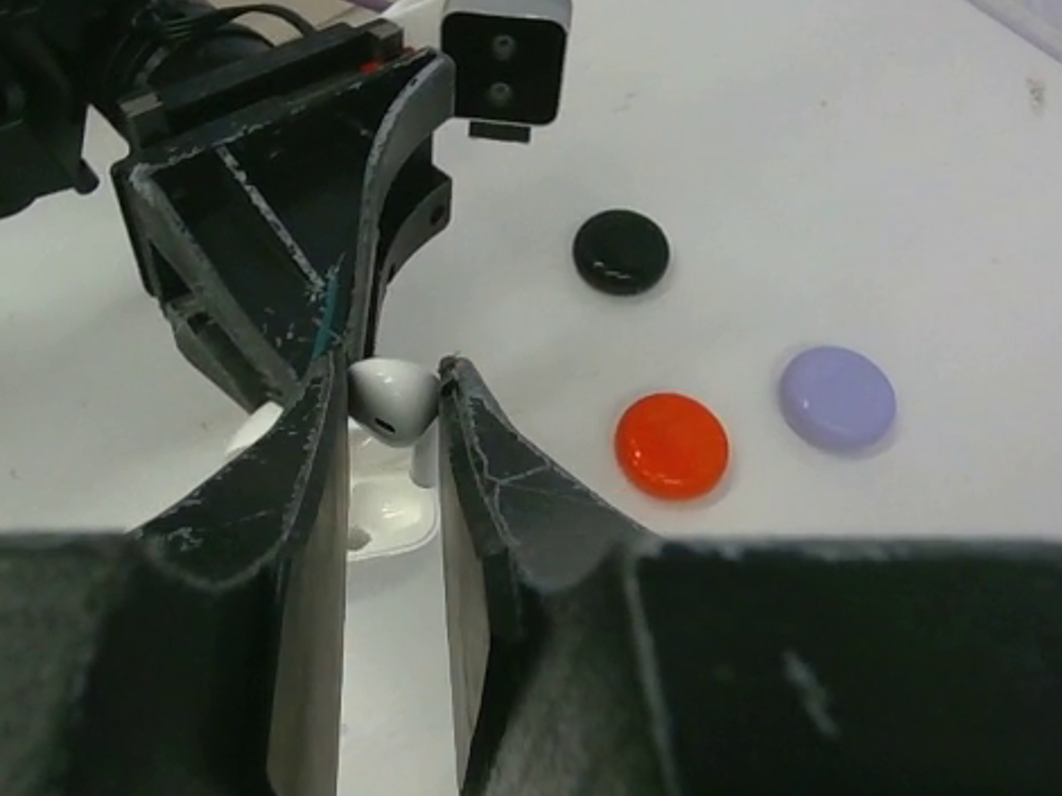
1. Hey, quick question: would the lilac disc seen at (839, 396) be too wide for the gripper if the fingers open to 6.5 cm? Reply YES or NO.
NO.
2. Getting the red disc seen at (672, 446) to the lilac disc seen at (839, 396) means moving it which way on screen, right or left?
Right.
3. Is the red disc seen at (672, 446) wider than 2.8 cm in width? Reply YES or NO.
YES.
